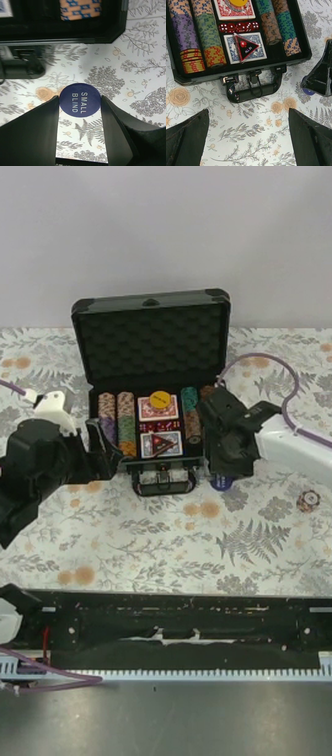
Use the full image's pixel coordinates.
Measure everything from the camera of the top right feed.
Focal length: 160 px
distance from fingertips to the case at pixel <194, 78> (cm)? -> 17.7 centimetres
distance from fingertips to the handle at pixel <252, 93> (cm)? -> 20.7 centimetres
